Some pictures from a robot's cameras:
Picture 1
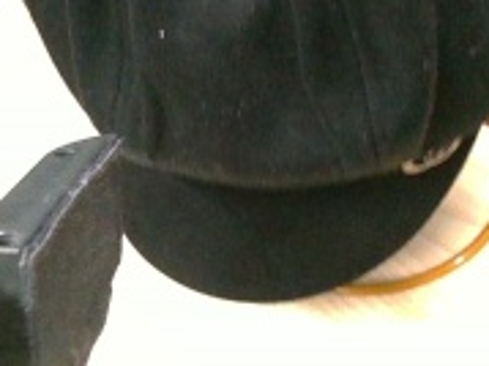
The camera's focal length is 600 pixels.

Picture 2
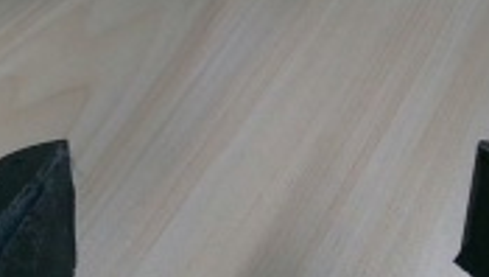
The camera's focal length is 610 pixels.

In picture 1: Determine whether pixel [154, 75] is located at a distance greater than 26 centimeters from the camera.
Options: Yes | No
No
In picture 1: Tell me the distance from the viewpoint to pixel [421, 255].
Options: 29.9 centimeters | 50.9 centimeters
29.9 centimeters
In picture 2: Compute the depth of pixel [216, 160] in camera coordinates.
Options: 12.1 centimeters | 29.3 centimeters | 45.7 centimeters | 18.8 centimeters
18.8 centimeters
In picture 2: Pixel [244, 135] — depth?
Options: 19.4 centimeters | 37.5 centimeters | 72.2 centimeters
19.4 centimeters
